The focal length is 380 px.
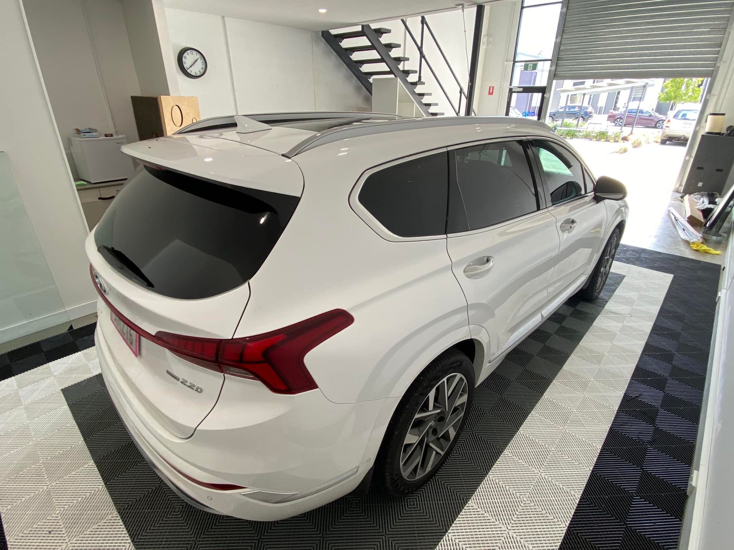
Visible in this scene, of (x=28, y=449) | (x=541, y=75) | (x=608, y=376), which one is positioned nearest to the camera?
(x=28, y=449)

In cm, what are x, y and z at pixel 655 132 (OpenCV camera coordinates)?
(898, -443, 1190)

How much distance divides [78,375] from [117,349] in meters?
1.26

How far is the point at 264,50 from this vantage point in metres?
6.69

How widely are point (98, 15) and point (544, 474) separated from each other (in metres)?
6.46

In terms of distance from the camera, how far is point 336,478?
1102 mm

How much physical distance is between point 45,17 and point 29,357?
4.31 meters

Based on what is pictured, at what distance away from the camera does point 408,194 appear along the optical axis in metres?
1.24

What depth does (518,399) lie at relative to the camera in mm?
2049

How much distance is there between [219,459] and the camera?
3.17 ft

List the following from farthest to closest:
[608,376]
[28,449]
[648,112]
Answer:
[648,112] > [608,376] > [28,449]

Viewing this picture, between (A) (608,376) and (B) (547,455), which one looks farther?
(A) (608,376)

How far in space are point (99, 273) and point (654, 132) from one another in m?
15.2

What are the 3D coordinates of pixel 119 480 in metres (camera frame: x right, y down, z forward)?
(-1.02, 0.85, 1.58)

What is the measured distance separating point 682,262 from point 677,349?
1987 mm

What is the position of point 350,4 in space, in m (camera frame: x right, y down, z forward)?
(-0.21, -3.42, 4.83)

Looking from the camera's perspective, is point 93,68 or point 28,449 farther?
point 93,68

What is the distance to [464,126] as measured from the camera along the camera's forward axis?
1535 millimetres

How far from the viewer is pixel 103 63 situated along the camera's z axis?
4.82 m

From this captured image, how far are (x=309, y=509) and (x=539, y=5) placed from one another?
11703 millimetres

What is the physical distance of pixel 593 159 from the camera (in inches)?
413

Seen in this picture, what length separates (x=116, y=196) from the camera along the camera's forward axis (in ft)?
4.59

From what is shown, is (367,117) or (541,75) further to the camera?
(541,75)
